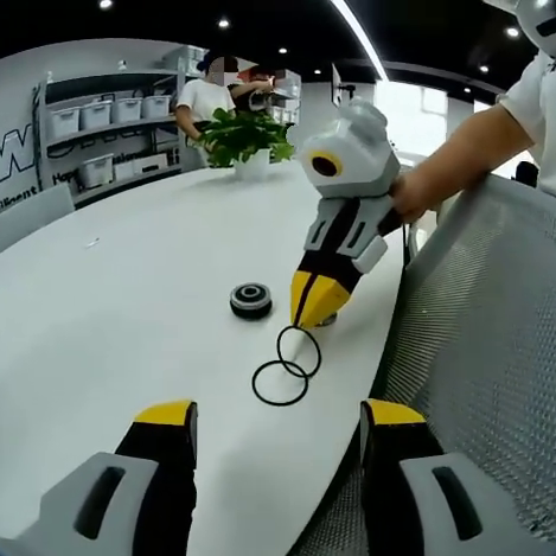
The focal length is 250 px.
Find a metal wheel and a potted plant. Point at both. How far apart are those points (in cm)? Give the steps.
Metal wheel: at (251, 300), depth ≈ 24.7 cm
Potted plant: at (242, 136), depth ≈ 76.9 cm
Offset across the image ≈ 57.3 cm
Depth offset = 76.9 − 24.7 = 52.2 cm
Distance = √(offset across the image² + depth offset²) = √(57.3² + 52.2²) = 77.5 cm
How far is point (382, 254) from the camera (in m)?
0.192
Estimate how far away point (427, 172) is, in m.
0.229
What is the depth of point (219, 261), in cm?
35.3
